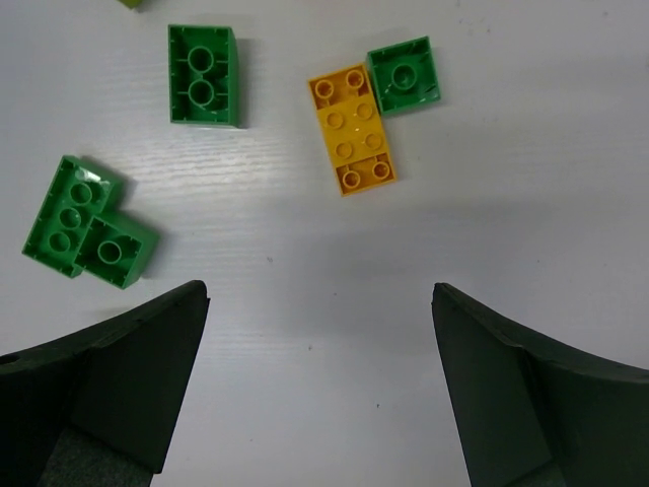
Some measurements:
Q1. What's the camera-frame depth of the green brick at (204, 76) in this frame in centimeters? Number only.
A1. 20

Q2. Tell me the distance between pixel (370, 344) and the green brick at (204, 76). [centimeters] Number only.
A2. 18

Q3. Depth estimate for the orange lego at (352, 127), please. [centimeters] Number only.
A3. 21

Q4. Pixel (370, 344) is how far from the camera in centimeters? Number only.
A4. 25

